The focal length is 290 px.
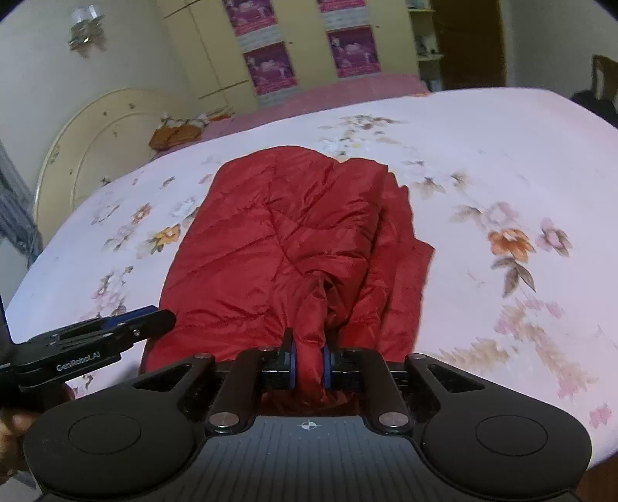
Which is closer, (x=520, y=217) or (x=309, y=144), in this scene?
(x=520, y=217)

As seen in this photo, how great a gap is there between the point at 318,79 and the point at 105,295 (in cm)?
243.5

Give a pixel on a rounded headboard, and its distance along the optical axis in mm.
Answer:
(97,155), 1197 mm

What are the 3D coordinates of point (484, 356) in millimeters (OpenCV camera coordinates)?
(144, 74, 200)

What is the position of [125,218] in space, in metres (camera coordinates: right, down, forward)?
(-0.442, -0.116, 0.577)

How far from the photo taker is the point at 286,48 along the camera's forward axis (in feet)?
6.233

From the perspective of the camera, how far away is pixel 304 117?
2.306 ft

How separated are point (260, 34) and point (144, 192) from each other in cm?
209.4

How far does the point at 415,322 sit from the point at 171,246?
1.266 feet

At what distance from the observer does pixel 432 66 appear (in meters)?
2.168

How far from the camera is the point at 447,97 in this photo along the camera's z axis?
1.979 feet

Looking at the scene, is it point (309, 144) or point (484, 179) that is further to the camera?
point (309, 144)

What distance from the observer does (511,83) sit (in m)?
2.132

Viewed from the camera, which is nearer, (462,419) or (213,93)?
(462,419)

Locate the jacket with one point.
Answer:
[286,232]

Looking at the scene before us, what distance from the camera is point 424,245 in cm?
28.1

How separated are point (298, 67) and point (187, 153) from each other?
1.900 meters

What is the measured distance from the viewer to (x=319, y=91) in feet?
5.706

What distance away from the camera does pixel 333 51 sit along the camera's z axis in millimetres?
1917
